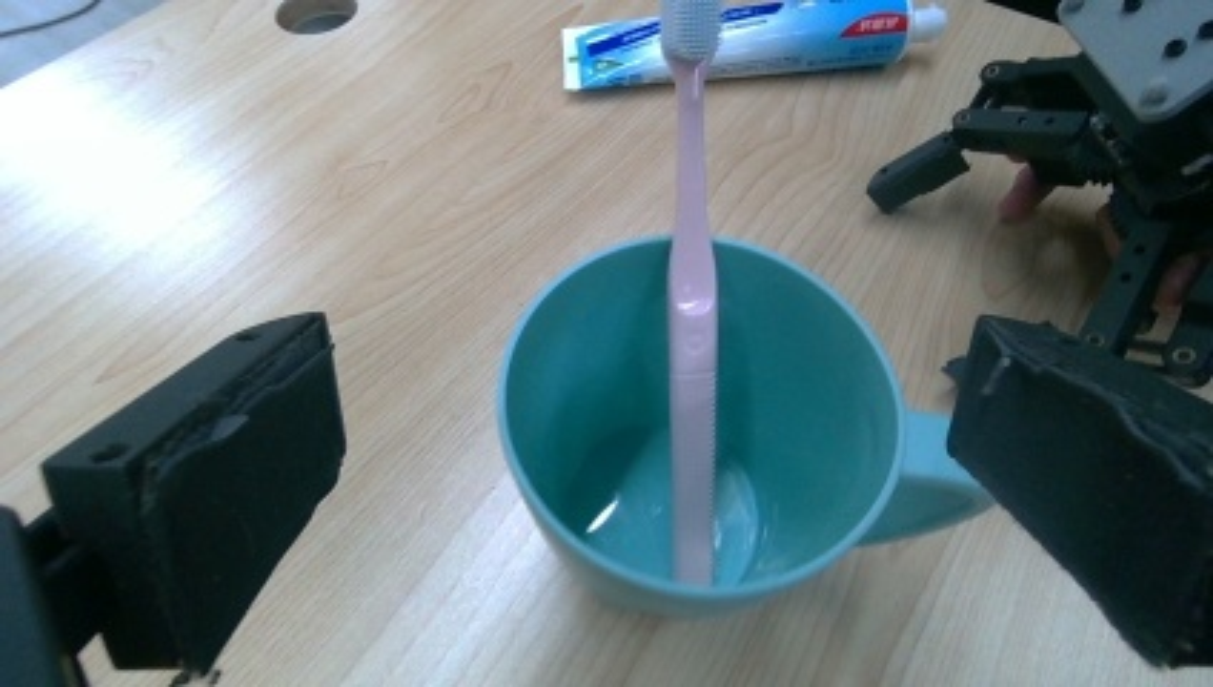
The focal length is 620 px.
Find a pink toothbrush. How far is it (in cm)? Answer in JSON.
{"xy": [693, 330], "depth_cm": 15.4}
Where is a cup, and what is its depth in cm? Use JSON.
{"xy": [805, 407], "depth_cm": 17.4}
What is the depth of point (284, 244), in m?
0.279
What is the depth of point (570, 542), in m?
0.116
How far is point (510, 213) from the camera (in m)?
0.293
